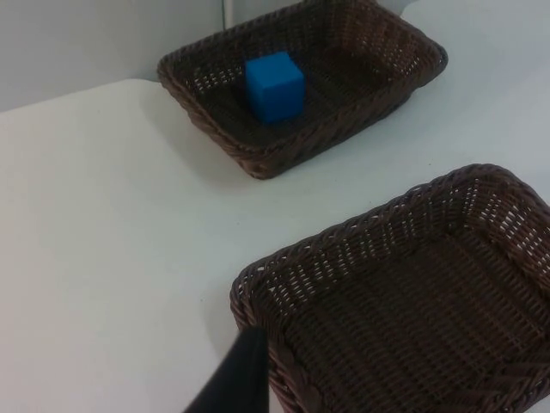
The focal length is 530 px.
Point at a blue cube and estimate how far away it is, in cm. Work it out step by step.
Pixel: (276, 85)
Endpoints: (267, 56), (284, 118)
Size in pixels = sqrt((284 - 267)^2 + (118 - 56)^2) = 64 px
Physical size: about 7.0 cm
Distance from the camera = focal length * physical size / size in pixels = 530 * 7.0 / 64 = 58.0 cm
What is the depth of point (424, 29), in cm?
75.4
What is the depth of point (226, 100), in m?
0.624
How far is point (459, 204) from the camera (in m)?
0.507
